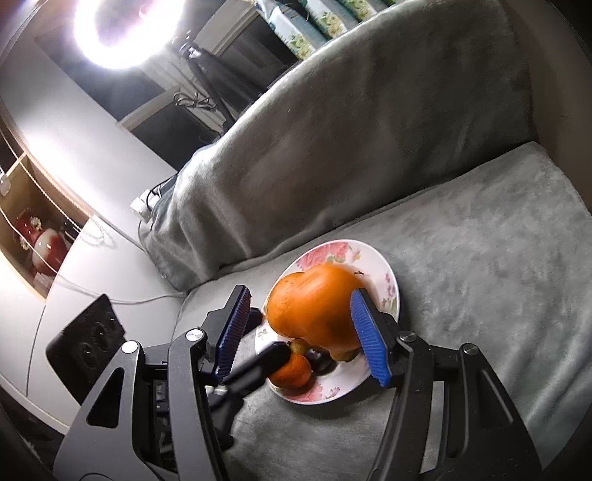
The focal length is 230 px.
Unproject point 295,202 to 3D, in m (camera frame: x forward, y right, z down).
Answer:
(0.304, -0.003, -0.042)

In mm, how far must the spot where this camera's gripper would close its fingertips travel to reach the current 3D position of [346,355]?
95

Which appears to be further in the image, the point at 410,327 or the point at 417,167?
the point at 417,167

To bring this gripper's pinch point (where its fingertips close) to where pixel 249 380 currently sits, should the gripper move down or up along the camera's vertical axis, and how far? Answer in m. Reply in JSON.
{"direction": "down", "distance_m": 0.044}

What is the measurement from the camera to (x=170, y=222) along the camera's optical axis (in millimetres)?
385

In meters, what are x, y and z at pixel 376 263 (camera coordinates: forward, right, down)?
(0.205, 0.074, 0.028)

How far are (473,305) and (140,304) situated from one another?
703 mm

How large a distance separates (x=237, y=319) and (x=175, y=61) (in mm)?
1206

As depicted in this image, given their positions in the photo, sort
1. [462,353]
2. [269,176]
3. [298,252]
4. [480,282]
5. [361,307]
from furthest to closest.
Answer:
[298,252] → [269,176] → [480,282] → [361,307] → [462,353]

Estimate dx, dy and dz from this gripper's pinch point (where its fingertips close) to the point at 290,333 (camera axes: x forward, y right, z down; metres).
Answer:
(0.081, -0.008, 0.062)

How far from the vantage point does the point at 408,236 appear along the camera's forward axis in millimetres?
223

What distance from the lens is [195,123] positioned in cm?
94.3

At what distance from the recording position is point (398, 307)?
156 millimetres

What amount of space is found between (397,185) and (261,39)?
1450mm

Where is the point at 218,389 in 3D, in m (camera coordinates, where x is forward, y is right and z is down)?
(0.099, -0.044, 0.087)

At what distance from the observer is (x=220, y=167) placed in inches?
10.85

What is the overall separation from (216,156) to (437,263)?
0.925ft

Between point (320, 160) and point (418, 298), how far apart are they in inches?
6.98

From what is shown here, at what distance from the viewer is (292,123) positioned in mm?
218

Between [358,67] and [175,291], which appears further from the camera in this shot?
[175,291]

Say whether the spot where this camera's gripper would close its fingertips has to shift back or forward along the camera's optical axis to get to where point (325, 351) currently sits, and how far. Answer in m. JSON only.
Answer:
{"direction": "forward", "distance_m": 0.063}

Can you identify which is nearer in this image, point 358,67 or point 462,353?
point 462,353

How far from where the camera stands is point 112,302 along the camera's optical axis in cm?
44.2

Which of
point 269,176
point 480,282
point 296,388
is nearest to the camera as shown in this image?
point 480,282

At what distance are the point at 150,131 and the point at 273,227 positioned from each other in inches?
31.81

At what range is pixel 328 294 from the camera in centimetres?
14.1

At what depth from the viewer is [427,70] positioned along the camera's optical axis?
140mm
